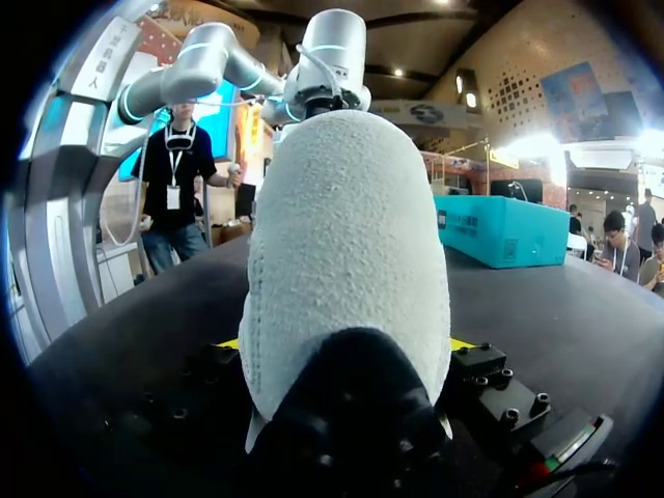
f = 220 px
- Guess how far point [242, 242] is from the lens.
- It's roughly 59.5 centimetres from the lens.
- Can you measure point [369, 225] to point [242, 242]?
- Best guess: 62.2 centimetres.
- Camera distance of point [480, 189]?
- It's roughly 509.6 centimetres from the lens.
- Which of point [442, 80] and point [313, 143] is the camera farther from?
- Looks like point [442, 80].
- Range to point [381, 315]?
- About 5.5 centimetres from the camera.
- please estimate depth for point [369, 225]
- The camera is 6.1 centimetres from point [369, 225].
- What's the z-distance of point [294, 81] from the camera?
- About 22.4 centimetres.
